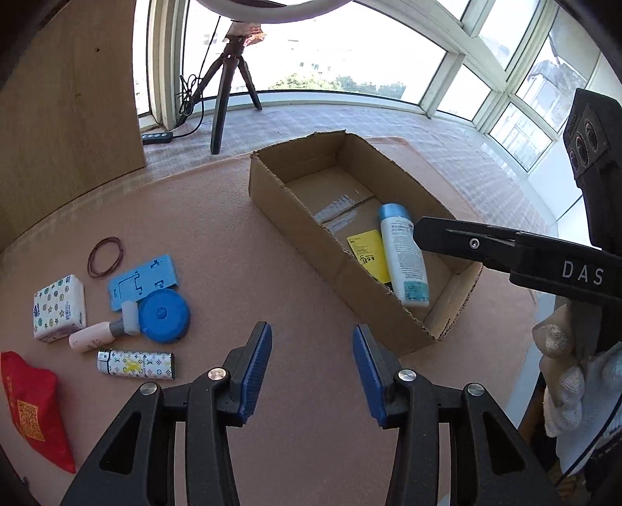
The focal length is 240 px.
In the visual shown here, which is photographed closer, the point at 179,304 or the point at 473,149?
the point at 179,304

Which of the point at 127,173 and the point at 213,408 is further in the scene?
the point at 127,173

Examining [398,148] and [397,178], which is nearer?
[397,178]

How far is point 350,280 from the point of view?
206mm

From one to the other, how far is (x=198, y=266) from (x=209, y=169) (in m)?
0.157

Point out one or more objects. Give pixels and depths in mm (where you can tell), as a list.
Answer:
- blue disc (163, 317): 174 mm
- patterned lighter (136, 364): 148 mm
- pink mat (241, 241): 247 mm
- red pouch (33, 408)
- tissue pack (59, 307)
- blue plastic card (144, 282): 190 mm

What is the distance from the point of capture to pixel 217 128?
0.297 meters

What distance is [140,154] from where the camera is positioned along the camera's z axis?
256mm

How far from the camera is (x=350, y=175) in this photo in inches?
13.52

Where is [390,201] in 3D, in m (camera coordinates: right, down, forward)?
(0.110, -0.090, 0.319)

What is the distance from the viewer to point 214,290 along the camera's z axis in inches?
8.38

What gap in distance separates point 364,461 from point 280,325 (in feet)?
0.502

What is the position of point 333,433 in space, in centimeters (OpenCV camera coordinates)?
(1.8, 14.5, 17.0)

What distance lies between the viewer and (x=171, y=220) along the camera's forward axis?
238 millimetres

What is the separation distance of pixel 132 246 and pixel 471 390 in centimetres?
30.1

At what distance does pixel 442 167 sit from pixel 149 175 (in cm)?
60.8

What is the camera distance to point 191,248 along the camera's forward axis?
0.228 m

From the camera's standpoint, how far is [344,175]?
0.340 m
